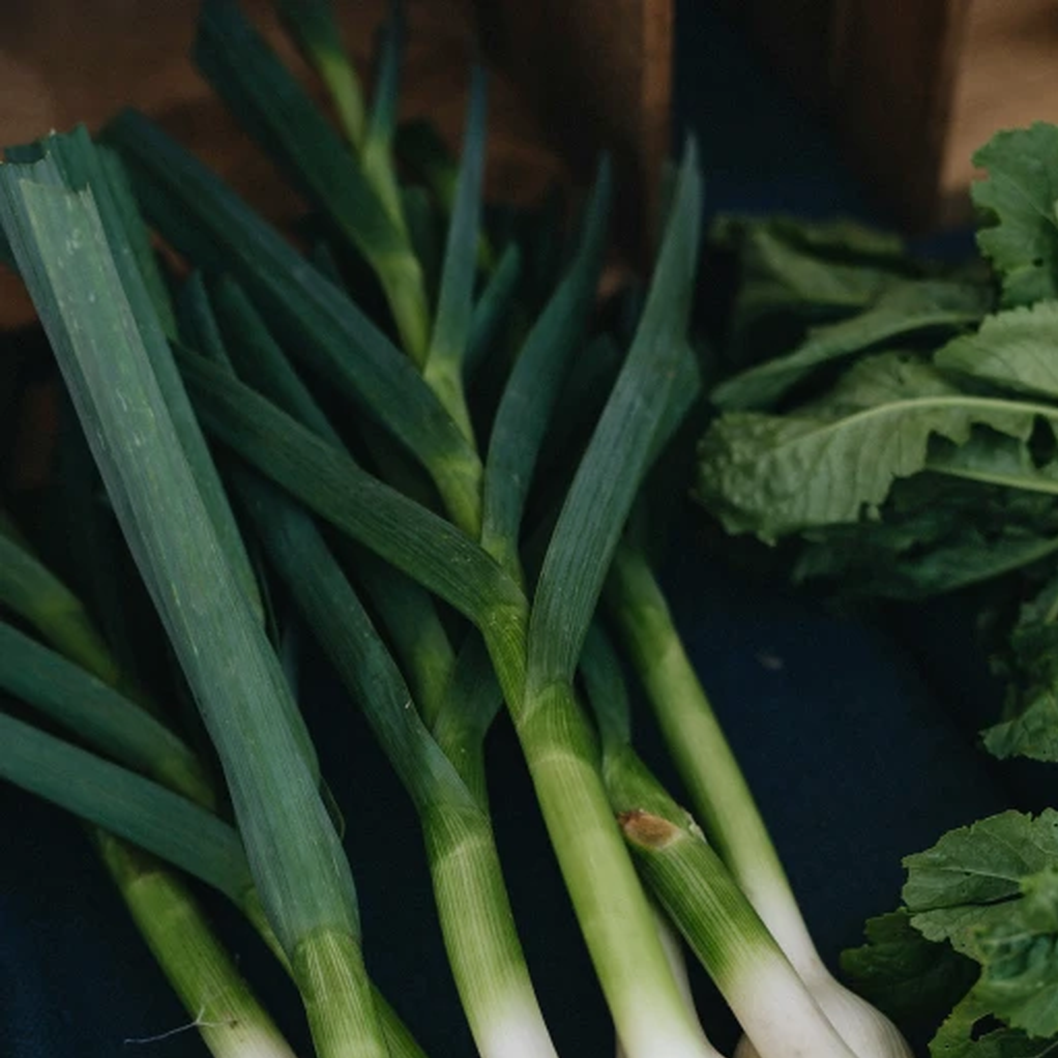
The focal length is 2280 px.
Q: Tell me the actual length of the green onion leaf at pixel (615, 452). Give it in mm.
A: 161 mm.
Q: Of the spring onion at pixel (508, 1027) and the wrinkled green leaf at pixel (837, 446), which is a longer way from the camera?
A: The wrinkled green leaf is farther.
Q: Estimate how far the leafy green vegetable at pixel (970, 423) lies from the spring onion at pixel (508, 1027) in the physical scene. Give it in mm.
A: approx 248 mm
Q: What depth would a depth sensor at the camera report for the green stem at pixel (702, 744)? Give it in mm.
A: That's 656 mm.
